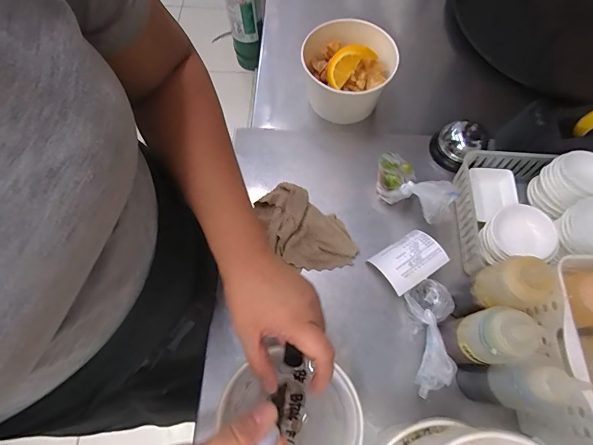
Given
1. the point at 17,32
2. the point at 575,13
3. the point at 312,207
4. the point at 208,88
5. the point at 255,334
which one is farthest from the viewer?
the point at 575,13

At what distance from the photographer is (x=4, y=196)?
0.17m

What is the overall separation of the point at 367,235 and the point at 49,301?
384mm

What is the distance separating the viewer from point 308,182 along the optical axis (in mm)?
536

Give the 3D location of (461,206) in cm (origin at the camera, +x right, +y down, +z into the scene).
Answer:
(22.1, -2.2, 48.9)

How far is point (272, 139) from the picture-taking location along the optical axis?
1.843 ft

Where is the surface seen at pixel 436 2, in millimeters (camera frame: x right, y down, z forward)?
(309, -484, 804)

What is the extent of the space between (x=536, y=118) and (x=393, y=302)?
29.5cm

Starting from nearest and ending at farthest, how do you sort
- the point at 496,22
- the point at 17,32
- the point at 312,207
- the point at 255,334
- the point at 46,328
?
the point at 17,32, the point at 46,328, the point at 255,334, the point at 312,207, the point at 496,22

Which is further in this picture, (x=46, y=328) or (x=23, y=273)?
(x=46, y=328)

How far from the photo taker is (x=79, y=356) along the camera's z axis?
0.27 meters

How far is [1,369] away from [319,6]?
3.543ft

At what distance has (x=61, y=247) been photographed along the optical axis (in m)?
0.19

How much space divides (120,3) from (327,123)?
1.254 feet

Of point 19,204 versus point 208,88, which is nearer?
point 19,204

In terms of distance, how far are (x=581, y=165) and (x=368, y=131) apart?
0.28 metres

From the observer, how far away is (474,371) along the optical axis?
41.1cm

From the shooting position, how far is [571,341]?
0.32m

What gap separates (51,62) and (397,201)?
1.376ft

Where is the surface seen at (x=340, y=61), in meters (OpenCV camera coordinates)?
(0.062, -0.226, 0.512)

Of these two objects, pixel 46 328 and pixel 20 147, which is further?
pixel 46 328

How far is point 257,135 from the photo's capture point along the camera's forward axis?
55.8cm

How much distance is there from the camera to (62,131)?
18.5 cm
